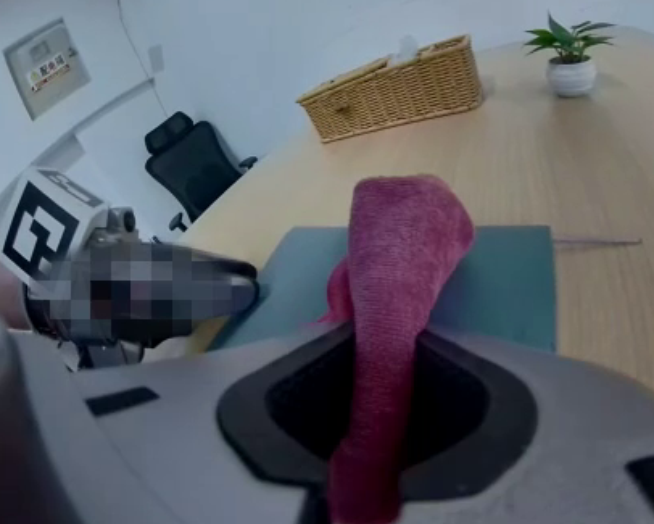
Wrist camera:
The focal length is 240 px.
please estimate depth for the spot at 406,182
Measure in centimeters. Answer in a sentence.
The spot at 406,182 sits about 10.0cm away.
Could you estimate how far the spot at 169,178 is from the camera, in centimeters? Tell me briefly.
Around 155.2cm.
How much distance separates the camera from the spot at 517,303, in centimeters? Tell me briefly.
Somewhere near 9.6cm.
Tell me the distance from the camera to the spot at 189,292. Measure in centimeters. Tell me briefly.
Depth: 16.6cm.
